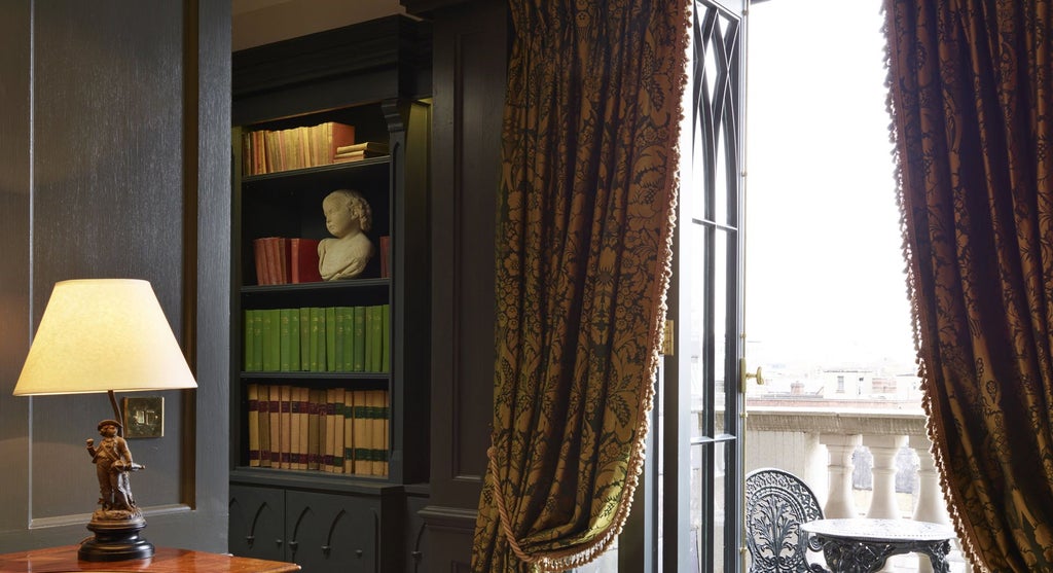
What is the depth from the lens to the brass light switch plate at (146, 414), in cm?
267.1
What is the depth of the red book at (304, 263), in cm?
462.5
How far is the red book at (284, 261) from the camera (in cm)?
466.0
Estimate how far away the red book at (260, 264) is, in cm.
471.5
